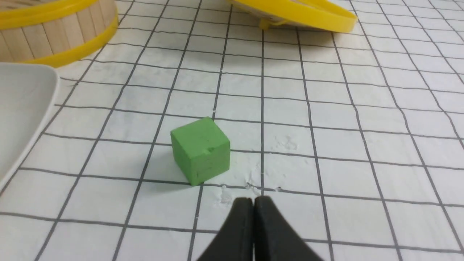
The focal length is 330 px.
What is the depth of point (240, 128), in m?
0.309
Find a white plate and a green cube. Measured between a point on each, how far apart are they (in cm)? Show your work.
White plate: pixel (29, 81), depth ≈ 31.4 cm
Green cube: pixel (198, 139), depth ≈ 24.6 cm
Difference in the image plane ≈ 17.8 cm
Depth difference = 31.4 − 24.6 = 6.8 cm
Total distance = √(difference in the image plane² + depth difference²) = √(17.8² + 6.8²) = 19.1 cm
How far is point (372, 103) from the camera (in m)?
0.346
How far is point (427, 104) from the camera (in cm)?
35.0
